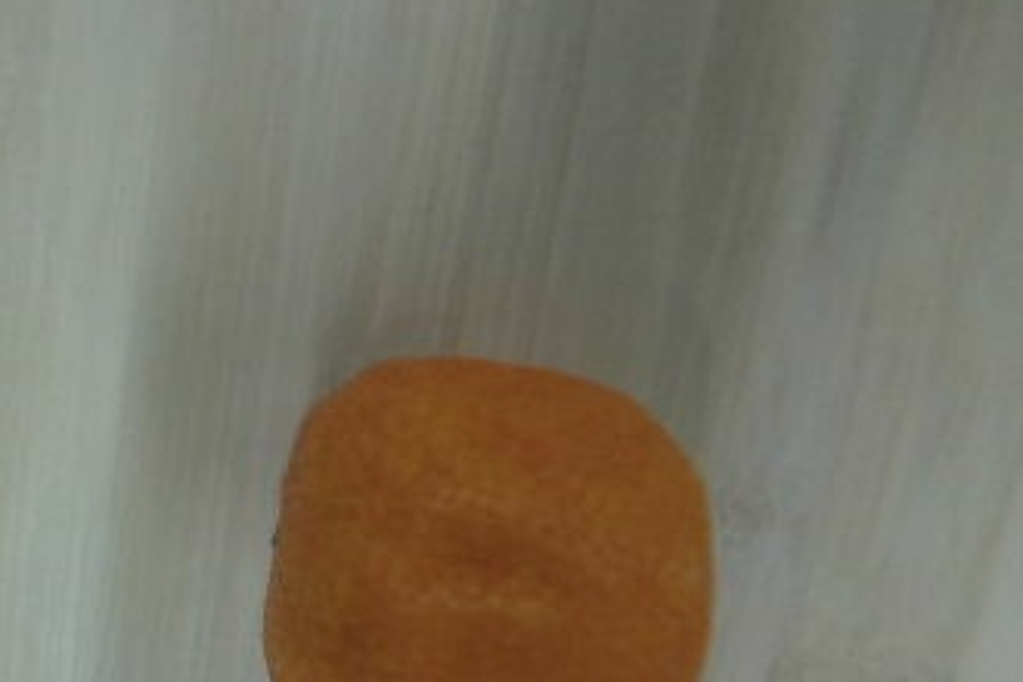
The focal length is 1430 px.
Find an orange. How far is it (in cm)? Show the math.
Pixel: (491, 584)
Endpoints: (276, 550), (712, 610)
Span in the image = √((712 − 276)² + (610 − 550)²) = 440 px
Physical span ≈ 5.9 cm
Depth = focal length × physical span / span in the image = 1430 × 5.9 / 440 = 19.2 cm
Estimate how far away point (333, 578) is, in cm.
18.9
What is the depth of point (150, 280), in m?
0.22
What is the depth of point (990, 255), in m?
0.22
